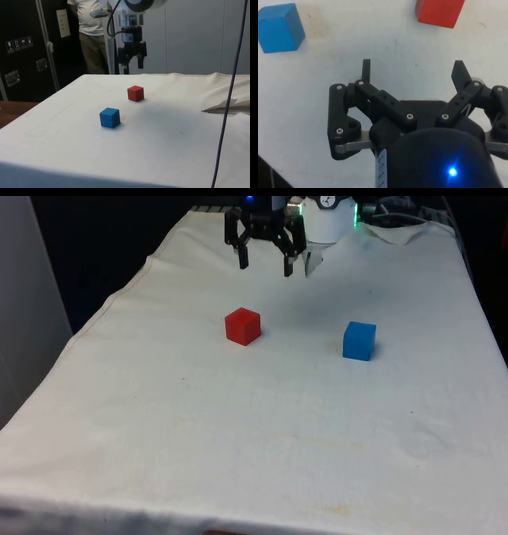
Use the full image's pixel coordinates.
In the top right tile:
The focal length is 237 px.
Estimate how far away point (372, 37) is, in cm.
37.5
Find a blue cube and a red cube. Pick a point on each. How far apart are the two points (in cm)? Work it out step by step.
Blue cube: at (279, 27), depth ≈ 31.6 cm
Red cube: at (439, 11), depth ≈ 29.7 cm
Difference in the image plane ≈ 20.7 cm
Depth difference = 31.6 - 29.7 = 1.9 cm
Straight-line distance = √(difference in the image plane² + depth difference²) = √(20.7² + 1.9²) = 20.8 cm
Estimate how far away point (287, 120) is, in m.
0.502
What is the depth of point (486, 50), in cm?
38.7
